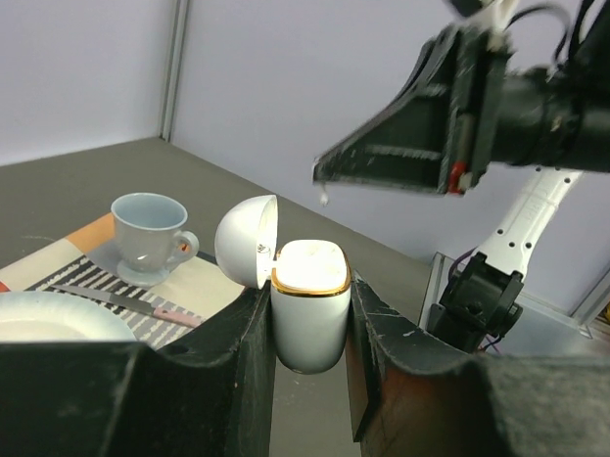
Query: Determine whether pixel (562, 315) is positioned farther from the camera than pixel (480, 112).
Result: Yes.
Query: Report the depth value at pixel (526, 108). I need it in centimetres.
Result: Approx. 22.9 centimeters.
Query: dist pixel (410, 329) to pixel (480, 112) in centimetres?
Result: Approx. 18.1 centimeters.
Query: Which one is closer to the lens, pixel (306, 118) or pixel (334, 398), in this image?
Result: Pixel (334, 398).
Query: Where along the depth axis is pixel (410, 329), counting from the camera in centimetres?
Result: Approx. 8.7 centimeters.
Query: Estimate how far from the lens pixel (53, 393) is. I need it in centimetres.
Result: Approx. 3.2 centimeters.
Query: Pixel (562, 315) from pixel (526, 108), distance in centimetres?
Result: Approx. 68.3 centimeters.
